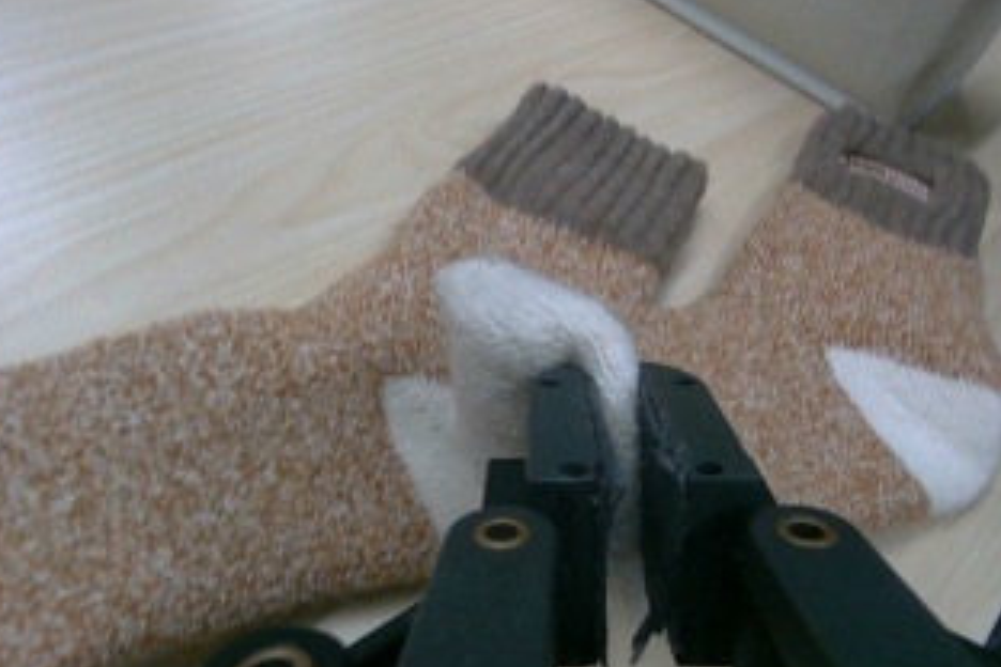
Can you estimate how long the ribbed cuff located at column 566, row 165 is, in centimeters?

Around 7.9cm long.

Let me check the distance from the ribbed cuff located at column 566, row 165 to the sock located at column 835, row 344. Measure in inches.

The distance is about 4.5in.

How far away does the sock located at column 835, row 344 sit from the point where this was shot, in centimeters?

Roughly 22.7cm.

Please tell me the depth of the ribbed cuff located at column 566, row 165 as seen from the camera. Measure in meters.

Close to 0.255m.

